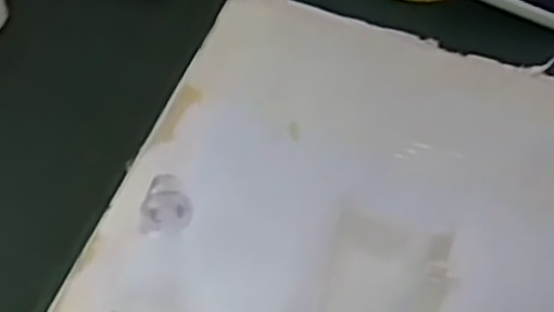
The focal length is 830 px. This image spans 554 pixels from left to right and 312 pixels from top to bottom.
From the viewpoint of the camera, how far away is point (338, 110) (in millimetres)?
494

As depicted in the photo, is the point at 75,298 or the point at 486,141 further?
the point at 486,141

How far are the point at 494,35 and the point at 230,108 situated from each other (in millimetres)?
179

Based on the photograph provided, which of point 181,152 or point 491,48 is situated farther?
point 491,48

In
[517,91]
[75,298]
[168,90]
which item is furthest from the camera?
[168,90]

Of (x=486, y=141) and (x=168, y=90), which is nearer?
(x=486, y=141)

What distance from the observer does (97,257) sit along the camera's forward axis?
16.60 inches

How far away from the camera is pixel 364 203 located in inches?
17.79

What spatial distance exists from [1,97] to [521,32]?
33.4 centimetres

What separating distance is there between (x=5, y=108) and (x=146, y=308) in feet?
0.67

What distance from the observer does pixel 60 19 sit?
1.867ft

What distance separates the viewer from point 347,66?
516 millimetres

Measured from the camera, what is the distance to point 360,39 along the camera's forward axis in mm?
528

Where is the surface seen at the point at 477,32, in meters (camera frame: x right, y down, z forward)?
(0.130, -0.080, 0.528)

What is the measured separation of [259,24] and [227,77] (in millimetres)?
51

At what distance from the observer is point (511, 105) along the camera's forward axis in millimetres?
498

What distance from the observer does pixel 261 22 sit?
0.54 meters

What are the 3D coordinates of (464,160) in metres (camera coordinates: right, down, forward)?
(0.108, 0.002, 0.472)

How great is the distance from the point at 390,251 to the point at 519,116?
132 millimetres

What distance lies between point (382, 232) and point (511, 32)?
179mm

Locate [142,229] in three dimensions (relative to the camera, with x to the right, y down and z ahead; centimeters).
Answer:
(-6.7, 3.7, 42.4)

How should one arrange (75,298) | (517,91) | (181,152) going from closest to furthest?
(75,298)
(181,152)
(517,91)

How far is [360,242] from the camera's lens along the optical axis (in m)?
0.43
